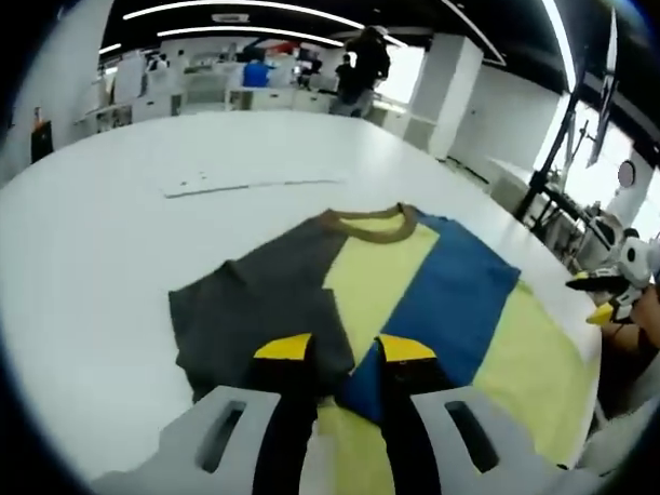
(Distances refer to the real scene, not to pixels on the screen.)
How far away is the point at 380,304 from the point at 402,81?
5.565 metres

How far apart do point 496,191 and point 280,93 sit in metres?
2.224

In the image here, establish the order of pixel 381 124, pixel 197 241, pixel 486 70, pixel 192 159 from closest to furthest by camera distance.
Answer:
1. pixel 197 241
2. pixel 192 159
3. pixel 381 124
4. pixel 486 70

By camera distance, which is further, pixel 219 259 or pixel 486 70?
pixel 486 70

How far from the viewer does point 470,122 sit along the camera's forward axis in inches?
139.81

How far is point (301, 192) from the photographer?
31.5 cm

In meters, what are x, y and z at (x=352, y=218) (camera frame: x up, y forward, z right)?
(0.036, 0.284, 0.028)

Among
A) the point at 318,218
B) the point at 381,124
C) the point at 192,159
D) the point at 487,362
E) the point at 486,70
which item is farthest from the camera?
the point at 486,70

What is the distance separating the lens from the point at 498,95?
2799 millimetres

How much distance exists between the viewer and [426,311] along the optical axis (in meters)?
0.191

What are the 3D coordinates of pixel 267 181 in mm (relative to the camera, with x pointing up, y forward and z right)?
(97, 319, -93)

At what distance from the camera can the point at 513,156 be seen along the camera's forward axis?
9.875ft

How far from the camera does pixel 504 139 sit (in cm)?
305.1

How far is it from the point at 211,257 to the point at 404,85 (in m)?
5.500

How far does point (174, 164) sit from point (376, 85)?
7.469ft

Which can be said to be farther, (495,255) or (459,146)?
(459,146)

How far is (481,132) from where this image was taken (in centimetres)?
342.5

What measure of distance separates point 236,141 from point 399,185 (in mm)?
358

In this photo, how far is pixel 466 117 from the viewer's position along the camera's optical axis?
3598mm

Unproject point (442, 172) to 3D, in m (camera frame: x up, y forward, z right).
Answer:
(0.215, 0.576, 0.320)

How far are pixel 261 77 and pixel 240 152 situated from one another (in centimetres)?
194.8

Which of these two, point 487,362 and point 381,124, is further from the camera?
point 381,124

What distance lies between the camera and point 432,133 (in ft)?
10.894
